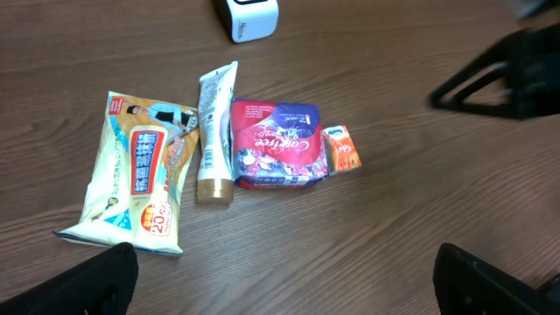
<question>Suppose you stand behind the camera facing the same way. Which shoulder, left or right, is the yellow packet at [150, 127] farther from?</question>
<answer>Right.</answer>
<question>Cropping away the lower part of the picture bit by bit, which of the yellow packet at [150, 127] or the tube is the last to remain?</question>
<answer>The yellow packet.</answer>
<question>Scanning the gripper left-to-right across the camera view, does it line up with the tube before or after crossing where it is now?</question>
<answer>Before.</answer>
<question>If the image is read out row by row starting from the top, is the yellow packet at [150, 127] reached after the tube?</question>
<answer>No.</answer>
